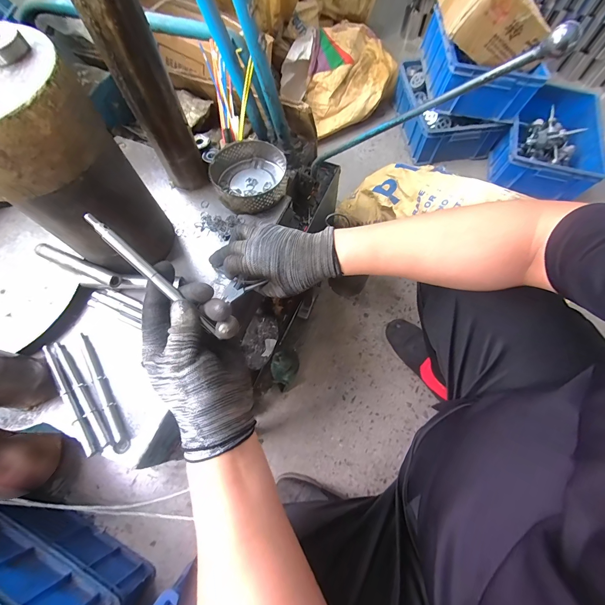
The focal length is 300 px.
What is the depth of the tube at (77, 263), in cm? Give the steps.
Endpoints: (35, 247), (120, 284)
True size ≈ 13.4 cm
Apparent size = √((120 − 35)² + (284 − 247)²) = 93 px
Depth = focal length × true size / apparent size = 300 × 13.4 / 93 = 43.2 cm
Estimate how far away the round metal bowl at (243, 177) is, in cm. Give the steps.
Endpoints: (208, 176), (288, 176)
True size ≈ 13.6 cm
Apparent size = 288 − 208 = 80 px
Depth = focal length × true size / apparent size = 300 × 13.6 / 80 = 51.0 cm
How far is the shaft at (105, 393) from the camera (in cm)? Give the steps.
Endpoints: (87, 335), (124, 452)
True size ≈ 16.3 cm
Apparent size = √((124 − 87)² + (452 − 335)²) = 123 px
Depth = focal length × true size / apparent size = 300 × 16.3 / 123 = 39.8 cm
